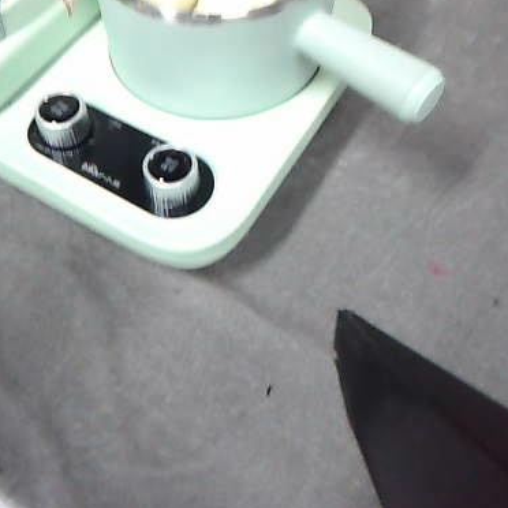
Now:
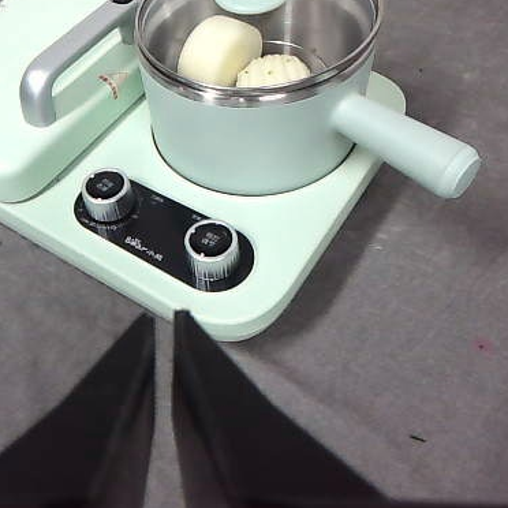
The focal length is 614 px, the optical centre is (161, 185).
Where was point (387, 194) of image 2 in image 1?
[349, 120]
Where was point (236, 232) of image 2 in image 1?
[196, 158]
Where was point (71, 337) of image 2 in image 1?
[27, 267]
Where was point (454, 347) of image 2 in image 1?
[408, 271]
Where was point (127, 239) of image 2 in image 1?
[84, 165]
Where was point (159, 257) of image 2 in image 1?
[116, 184]
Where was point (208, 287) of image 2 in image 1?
[166, 214]
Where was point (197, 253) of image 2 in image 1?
[155, 179]
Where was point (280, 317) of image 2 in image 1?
[239, 243]
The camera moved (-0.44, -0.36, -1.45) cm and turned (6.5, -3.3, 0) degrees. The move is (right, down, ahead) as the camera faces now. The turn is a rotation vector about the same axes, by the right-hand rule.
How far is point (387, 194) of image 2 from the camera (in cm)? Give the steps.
In image 1: (349, 120)
Lens distortion: small
Corrected for the turn = (349, 120) rotated by (-6.5, 3.3, 0) degrees = (387, 189)
Shift in y = 189 - 194 = -5 px, too small to triangulate
Estimated depth: about 47.2 cm
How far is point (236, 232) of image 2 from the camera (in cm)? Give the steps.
In image 1: (196, 158)
Lens distortion: small
Corrected for the turn = (196, 158) rotated by (-6.5, 3.3, 0) degrees = (232, 228)
Shift in x = 232 - 236 = -4 px, too small to triangulate
Estimated depth: about 39.3 cm
